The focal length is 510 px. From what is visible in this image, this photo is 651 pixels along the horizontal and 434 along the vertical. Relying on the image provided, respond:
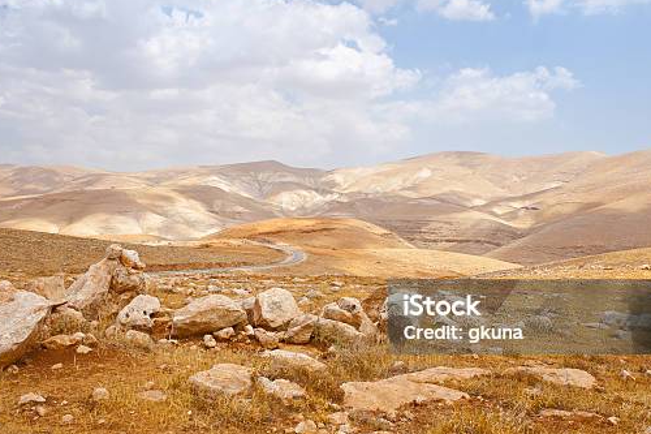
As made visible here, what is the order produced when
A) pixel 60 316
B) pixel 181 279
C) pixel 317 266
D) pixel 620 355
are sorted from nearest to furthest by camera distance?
pixel 60 316 → pixel 620 355 → pixel 181 279 → pixel 317 266

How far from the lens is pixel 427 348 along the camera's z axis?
37.1ft

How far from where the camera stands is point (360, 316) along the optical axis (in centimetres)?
1230

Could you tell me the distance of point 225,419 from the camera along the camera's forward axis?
21.4ft

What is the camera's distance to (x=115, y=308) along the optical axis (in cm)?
1239

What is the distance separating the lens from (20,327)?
8.11 m

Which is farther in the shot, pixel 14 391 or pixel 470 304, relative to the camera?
pixel 470 304

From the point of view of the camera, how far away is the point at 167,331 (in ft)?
36.7

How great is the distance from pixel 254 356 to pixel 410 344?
154 inches

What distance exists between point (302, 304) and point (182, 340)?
668cm

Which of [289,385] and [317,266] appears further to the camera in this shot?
[317,266]

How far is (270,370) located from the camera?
8.16 metres

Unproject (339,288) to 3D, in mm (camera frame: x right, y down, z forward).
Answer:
(646, 3442, 24363)

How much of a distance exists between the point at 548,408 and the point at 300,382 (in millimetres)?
3782

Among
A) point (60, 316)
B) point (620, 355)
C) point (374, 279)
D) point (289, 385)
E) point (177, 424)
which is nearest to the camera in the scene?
point (177, 424)

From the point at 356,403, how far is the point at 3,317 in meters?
5.94

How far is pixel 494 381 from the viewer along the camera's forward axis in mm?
8739

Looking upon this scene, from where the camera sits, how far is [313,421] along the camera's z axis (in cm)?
662

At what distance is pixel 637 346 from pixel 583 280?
12367 mm

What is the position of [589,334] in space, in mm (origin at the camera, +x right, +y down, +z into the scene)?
(7100, 3170, 13833)

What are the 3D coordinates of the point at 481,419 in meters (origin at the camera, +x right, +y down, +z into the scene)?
(2.04, 2.66, 6.69)

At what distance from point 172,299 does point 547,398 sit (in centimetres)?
1176

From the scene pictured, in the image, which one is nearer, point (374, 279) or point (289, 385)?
point (289, 385)
